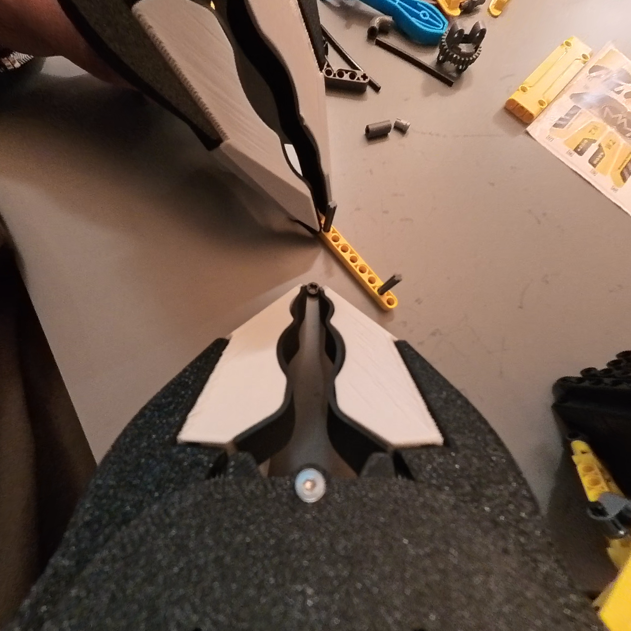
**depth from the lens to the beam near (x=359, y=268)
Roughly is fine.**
6 in.

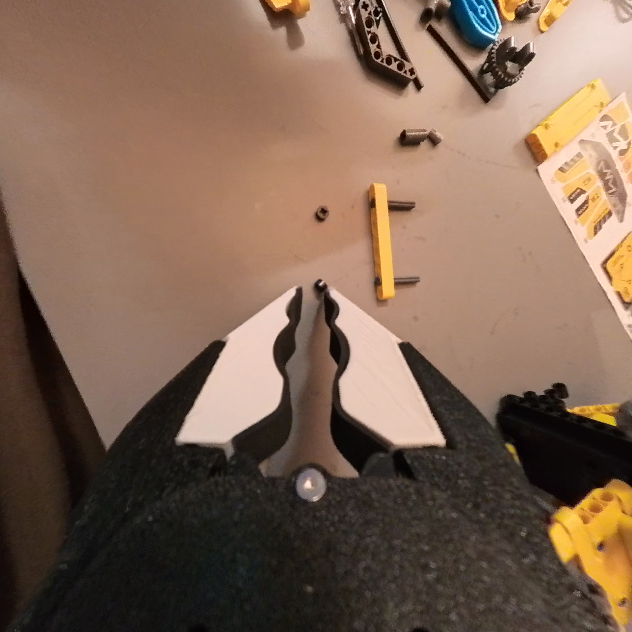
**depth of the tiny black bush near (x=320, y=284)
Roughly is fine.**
6 in.

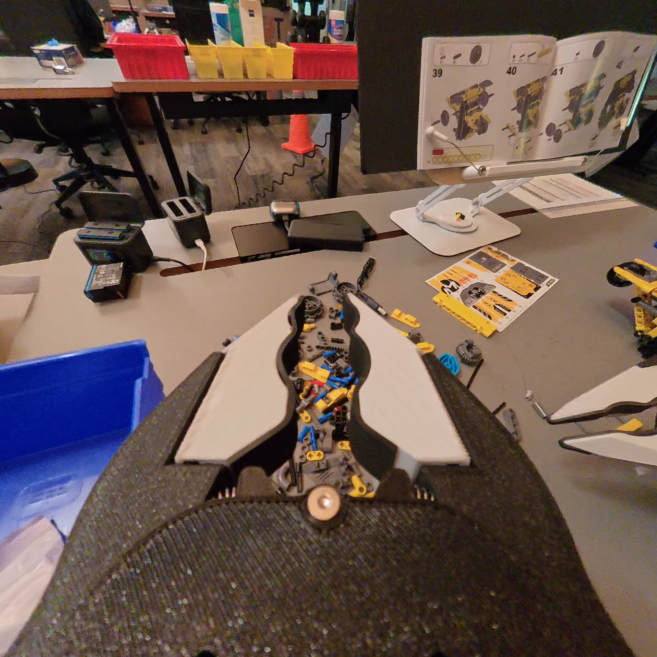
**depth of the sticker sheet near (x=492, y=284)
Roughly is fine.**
17 in.

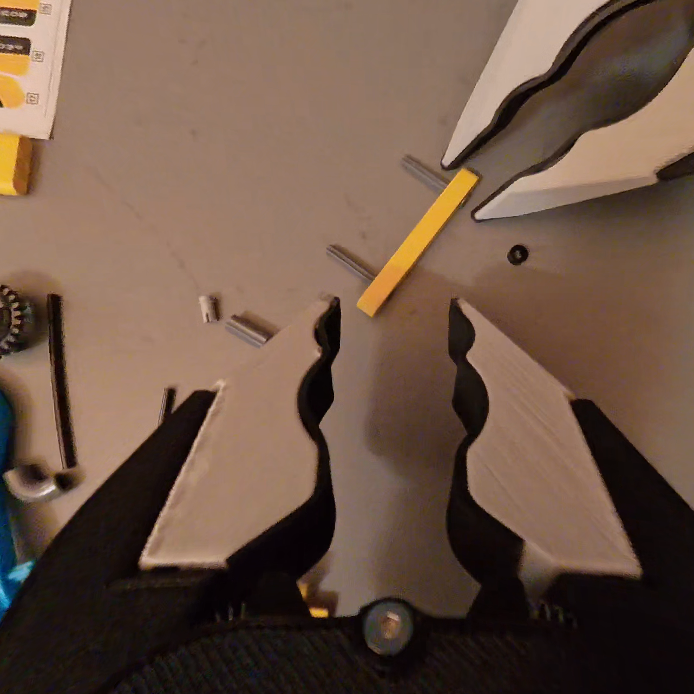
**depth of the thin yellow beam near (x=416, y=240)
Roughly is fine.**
7 in.

